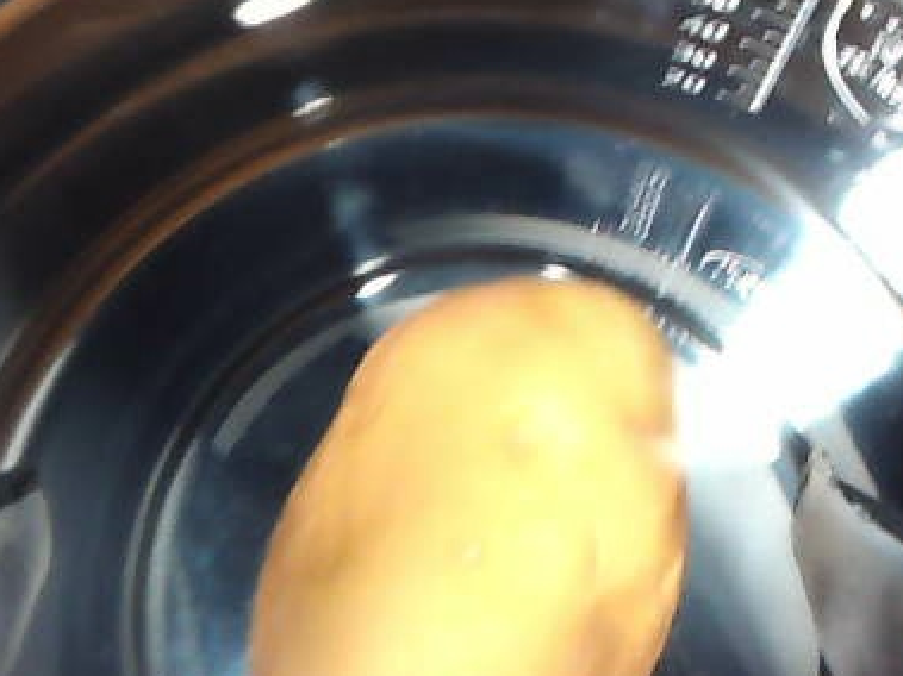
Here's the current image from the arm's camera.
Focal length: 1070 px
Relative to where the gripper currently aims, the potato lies 0.006 metres to the right and 0.012 metres down.
